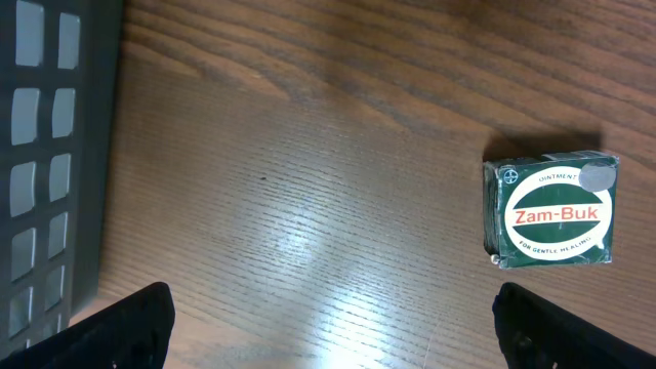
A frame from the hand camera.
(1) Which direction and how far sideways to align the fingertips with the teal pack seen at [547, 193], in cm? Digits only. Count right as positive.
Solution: 12.1
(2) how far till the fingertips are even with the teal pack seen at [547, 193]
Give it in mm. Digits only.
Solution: 92
